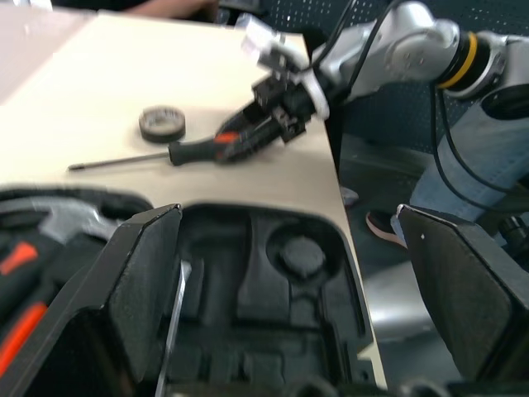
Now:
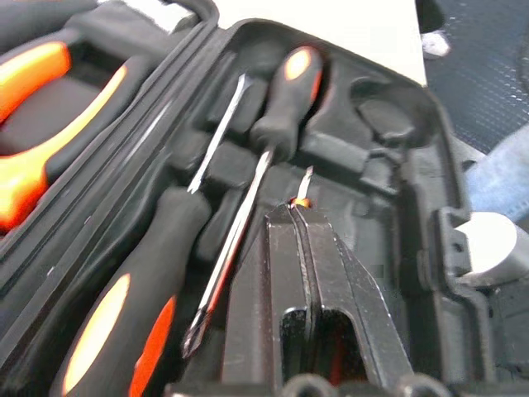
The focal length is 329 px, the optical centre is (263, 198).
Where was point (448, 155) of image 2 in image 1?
[353, 278]
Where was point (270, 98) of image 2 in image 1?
[206, 280]
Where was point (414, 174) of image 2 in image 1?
[328, 310]
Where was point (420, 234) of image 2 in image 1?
[339, 365]
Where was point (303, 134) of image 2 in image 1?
[236, 306]
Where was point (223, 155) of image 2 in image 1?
[178, 356]
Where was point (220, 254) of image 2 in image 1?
out of view
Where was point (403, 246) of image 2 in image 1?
[332, 374]
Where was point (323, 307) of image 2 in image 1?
out of view
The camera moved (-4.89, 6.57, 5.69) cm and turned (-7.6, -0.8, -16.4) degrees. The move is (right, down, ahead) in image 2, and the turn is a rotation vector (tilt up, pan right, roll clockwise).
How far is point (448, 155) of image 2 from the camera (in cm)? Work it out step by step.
Same point in image 1: (353, 278)
Lens distortion: small
With the camera's turn undone = (353, 278) rotated by (7.6, 0.8, 16.4) degrees = (336, 256)
Shift in x = 336 - 448 = -112 px
Pixels from centre = 336 - 263 = 73 px
Depth = (focal length * move right - pixels from centre * move ahead) / shift = (329 * (-4.89) - 73 * 5.69) / (-112) = (-1608.81 - 415.37) / (-112) = -2024.18 / (-112) = 18.1 cm
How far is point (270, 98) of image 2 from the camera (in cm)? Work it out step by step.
Same point in image 1: (206, 280)
Lens distortion: small
With the camera's turn undone = (206, 280) rotated by (7.6, 0.8, 16.4) degrees = (198, 217)
Shift in y = 217 - 98 = 119 px
Pixels from centre = 217 - 198 = 19 px
Depth = (focal length * move down - pixels from centre * move ahead) / shift = (329 * 6.57 - 19 * 5.69) / 119 = (2161.53 - 108.11) / 119 = 2053.42 / 119 = 17.3 cm
